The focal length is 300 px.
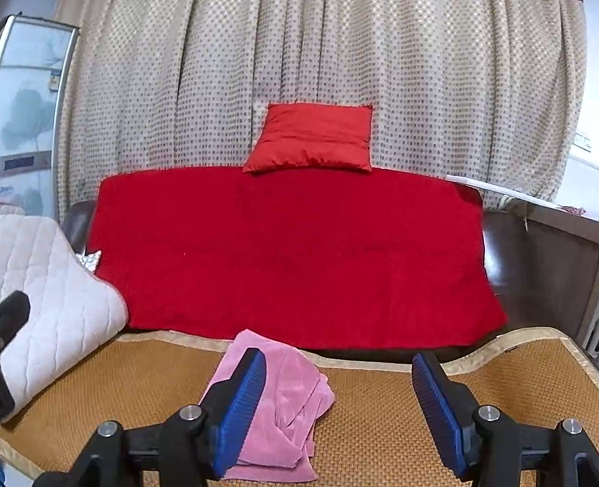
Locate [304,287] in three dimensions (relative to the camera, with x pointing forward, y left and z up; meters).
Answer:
(0.801, -0.013, -0.117)

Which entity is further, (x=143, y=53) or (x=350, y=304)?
(x=143, y=53)

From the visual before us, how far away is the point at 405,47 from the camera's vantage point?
0.959m

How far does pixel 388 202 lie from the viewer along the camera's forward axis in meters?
0.850

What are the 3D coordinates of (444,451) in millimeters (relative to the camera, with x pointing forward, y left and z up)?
(66, -42, -62)

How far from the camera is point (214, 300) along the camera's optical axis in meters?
0.808

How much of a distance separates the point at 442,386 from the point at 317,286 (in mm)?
716

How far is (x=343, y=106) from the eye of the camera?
107.9cm

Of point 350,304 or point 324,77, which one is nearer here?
point 350,304

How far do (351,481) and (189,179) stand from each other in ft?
3.155

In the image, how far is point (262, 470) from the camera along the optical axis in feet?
1.132

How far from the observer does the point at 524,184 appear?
3.422ft

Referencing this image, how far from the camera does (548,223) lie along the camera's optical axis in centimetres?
75.2

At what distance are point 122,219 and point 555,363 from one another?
1352 millimetres

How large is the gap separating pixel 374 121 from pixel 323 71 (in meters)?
0.297

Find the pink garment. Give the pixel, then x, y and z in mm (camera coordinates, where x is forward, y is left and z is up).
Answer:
(282,408), at (413, 32, -252)

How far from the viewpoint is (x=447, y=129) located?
1.008 metres

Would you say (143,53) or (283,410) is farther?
(143,53)

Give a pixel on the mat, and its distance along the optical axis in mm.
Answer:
(380,418), 479 mm
